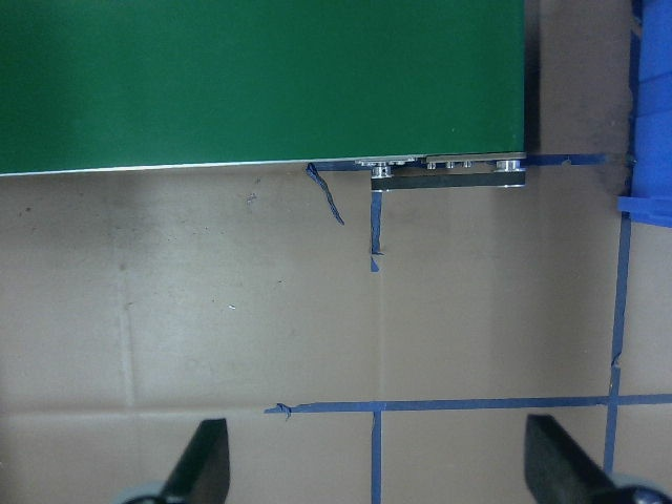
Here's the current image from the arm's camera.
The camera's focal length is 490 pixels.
How far away from the viewer does the point at column 414, row 460 sit in centimeters?
50.1
Looking at this photo, what's the depth of the point at column 446, row 258 in centimeters?
47.1
Say the depth of the point at column 327, row 331. I need it in centimeters.
48.2
How far into the scene is the point at column 478, row 342, counting from the camera in centimeters?
48.3
Quick sanity check: the point at column 544, row 38 more than 30 centimetres out from the camera? (yes/no)
Yes.
How far would I have to move to get from the point at column 446, row 258 to the point at column 587, row 226 in a straight line in centimeters?
13.7
Please tell me the depth of the point at column 587, row 226 as seen from the camera. I need it in centimeters.
46.7
